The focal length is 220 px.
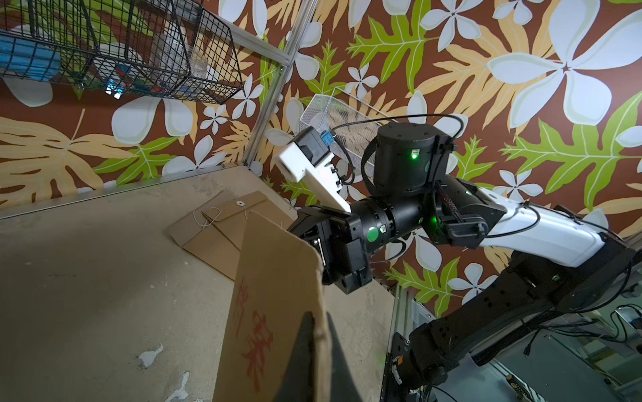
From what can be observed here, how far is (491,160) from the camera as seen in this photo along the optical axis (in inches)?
23.65

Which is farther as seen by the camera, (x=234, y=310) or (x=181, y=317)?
(x=181, y=317)

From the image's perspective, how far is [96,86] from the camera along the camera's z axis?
28.1 cm

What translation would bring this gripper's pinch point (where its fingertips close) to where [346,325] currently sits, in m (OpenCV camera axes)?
(0.069, 0.247, 0.466)

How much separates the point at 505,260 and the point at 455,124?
394 mm

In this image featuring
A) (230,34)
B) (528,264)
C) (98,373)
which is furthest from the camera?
(230,34)

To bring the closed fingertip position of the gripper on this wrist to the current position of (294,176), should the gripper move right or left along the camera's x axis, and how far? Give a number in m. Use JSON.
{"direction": "left", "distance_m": 0.023}

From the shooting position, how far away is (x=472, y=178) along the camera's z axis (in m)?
0.629

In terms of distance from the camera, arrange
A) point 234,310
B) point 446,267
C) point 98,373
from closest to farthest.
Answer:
point 234,310 → point 98,373 → point 446,267

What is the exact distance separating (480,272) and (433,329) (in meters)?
0.329

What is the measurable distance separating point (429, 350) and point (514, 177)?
18.35 inches

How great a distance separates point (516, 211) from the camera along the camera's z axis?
0.860 feet

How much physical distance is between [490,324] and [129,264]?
65.6cm

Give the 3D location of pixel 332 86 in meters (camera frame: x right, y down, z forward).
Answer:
(0.043, -0.340, 0.735)

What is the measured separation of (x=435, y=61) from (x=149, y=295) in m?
0.813

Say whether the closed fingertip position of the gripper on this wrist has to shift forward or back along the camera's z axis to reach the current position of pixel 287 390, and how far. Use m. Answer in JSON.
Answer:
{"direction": "back", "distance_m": 0.036}

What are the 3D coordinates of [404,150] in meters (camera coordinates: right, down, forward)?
(0.081, -0.042, 0.215)

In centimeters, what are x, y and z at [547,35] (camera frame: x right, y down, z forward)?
(51.3, -33.9, 50.2)

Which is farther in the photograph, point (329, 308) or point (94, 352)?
point (329, 308)

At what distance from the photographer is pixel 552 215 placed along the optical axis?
0.947 feet

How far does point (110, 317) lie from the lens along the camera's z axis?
343mm

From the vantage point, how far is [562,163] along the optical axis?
1.785ft

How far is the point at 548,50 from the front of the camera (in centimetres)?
50.8

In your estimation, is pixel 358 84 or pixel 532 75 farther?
pixel 358 84

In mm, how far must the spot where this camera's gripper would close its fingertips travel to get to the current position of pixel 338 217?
136

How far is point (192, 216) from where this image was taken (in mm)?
558

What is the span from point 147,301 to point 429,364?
53.6cm
